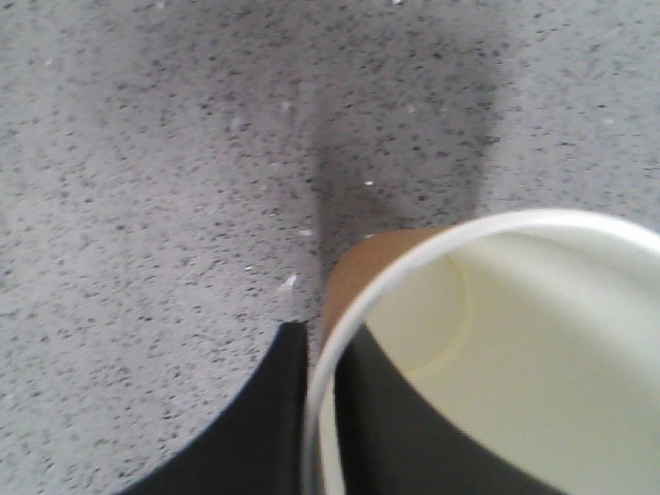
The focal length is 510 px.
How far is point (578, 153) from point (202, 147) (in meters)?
0.15

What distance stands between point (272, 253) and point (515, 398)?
9.9 cm

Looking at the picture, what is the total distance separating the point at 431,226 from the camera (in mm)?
202

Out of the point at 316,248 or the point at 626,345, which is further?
the point at 316,248

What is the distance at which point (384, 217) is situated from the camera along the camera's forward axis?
0.20m

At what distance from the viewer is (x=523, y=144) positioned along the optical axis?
0.662 feet

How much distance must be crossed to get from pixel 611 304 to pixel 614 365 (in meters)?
0.02

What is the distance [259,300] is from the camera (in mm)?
202

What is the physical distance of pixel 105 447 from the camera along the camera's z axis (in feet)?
0.67

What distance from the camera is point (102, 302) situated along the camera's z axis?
0.20 metres

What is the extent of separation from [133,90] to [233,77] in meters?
0.04

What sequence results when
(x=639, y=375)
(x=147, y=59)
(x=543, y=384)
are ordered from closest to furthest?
1. (x=639, y=375)
2. (x=543, y=384)
3. (x=147, y=59)

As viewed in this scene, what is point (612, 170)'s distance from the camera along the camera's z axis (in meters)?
0.20

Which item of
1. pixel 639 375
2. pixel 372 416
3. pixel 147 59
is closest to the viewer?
pixel 372 416

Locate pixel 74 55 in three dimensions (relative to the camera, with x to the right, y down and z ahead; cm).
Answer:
(-9.3, -6.5, 19.3)

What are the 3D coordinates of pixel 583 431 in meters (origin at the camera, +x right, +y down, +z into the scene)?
(0.068, 0.053, 0.131)

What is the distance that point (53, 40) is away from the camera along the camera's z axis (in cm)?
19.2

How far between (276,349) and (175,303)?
11.3 centimetres

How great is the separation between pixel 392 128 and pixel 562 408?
0.11 metres

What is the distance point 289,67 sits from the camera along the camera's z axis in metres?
0.20

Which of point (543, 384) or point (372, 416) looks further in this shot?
point (543, 384)

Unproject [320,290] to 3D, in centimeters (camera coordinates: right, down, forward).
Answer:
(0.0, 2.6, 20.2)
